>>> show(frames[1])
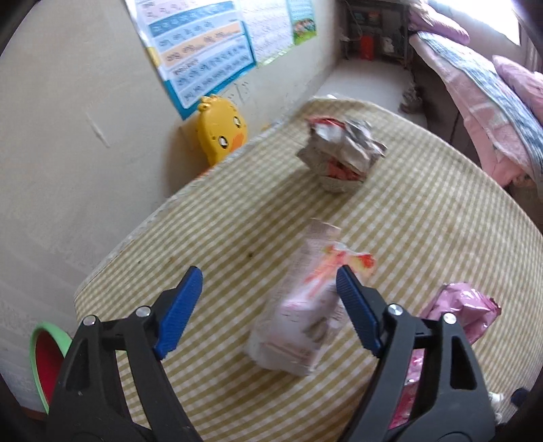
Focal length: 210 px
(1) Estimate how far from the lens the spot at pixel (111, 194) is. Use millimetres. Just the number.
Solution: 359
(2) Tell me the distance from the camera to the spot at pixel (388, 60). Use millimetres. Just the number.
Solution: 1423
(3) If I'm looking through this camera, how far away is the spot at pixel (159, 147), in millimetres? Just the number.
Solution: 441
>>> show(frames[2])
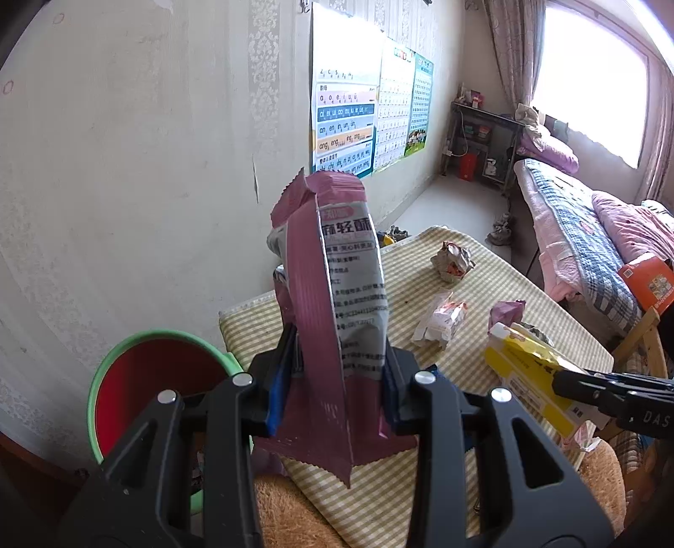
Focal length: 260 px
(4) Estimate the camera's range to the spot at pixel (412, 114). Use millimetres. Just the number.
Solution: 1135
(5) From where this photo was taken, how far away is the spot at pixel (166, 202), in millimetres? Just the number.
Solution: 368
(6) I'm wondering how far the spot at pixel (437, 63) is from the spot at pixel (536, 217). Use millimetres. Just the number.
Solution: 1148
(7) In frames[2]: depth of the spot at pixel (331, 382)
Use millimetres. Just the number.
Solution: 85
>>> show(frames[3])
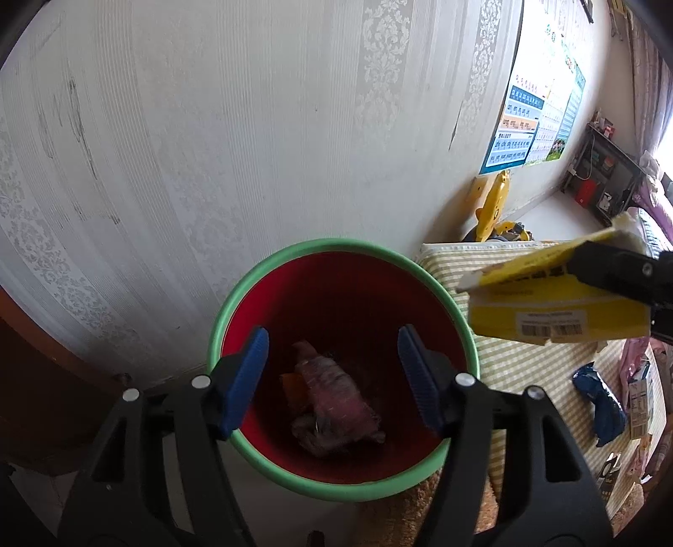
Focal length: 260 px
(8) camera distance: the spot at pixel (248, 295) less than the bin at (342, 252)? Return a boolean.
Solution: true
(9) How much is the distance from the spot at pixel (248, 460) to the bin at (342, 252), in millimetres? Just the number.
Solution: 219
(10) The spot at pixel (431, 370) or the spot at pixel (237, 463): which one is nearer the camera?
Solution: spot at pixel (431, 370)
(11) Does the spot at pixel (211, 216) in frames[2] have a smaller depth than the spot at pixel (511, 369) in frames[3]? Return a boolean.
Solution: false
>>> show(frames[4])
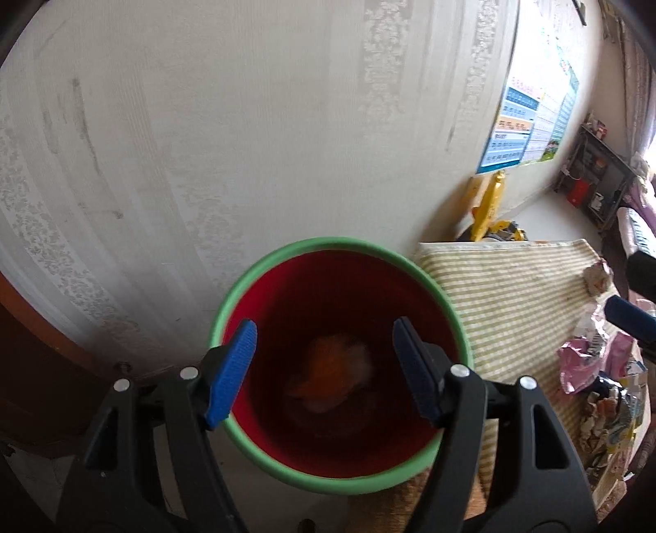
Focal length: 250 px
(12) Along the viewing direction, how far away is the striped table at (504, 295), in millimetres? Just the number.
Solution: 273
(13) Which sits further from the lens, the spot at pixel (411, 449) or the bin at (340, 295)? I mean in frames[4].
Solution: bin at (340, 295)
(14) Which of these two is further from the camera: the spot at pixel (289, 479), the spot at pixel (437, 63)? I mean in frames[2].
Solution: spot at pixel (437, 63)
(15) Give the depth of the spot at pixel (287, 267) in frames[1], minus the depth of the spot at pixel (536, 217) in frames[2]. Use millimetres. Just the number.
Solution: -656
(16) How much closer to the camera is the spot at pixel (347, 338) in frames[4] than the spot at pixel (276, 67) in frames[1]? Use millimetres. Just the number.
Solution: 391
